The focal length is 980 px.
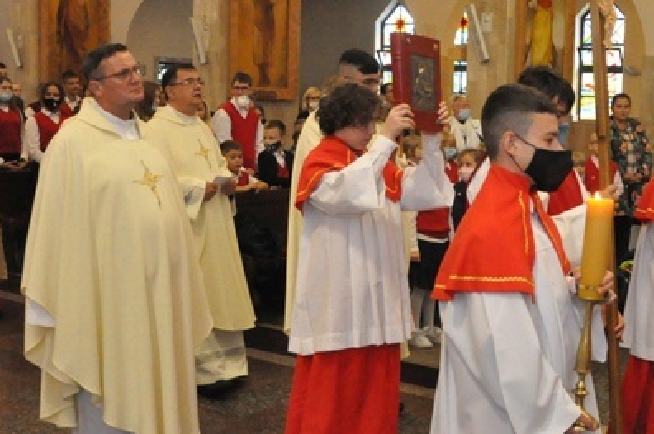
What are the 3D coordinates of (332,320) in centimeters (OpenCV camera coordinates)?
(3, 45, 420)

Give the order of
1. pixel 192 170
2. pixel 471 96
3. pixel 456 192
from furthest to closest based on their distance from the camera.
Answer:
pixel 471 96
pixel 456 192
pixel 192 170

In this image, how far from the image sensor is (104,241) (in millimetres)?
4075

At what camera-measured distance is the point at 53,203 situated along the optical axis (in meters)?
4.10

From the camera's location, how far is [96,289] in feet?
13.4

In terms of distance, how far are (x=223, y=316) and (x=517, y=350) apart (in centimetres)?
360

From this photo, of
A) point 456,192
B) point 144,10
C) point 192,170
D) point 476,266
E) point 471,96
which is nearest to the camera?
point 476,266

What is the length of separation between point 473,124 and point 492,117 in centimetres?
720

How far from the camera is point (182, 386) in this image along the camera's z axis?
4210 millimetres

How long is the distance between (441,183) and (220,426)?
208 cm

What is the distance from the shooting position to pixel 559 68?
31.2ft

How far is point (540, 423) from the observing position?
2.55 meters

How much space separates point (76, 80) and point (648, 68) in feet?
24.9

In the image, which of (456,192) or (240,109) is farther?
(240,109)

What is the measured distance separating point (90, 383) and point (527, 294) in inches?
81.0

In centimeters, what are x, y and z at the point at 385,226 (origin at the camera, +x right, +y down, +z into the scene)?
(26, 4, 439)

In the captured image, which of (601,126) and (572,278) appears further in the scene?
(601,126)

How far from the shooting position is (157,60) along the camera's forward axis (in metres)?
19.5

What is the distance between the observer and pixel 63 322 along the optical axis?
403 cm

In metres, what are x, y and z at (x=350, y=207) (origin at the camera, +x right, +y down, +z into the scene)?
(0.10, -0.04, 4.00)

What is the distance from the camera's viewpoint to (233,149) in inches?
281

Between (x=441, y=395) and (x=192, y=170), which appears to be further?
(x=192, y=170)

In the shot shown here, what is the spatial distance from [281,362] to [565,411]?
4.27 meters
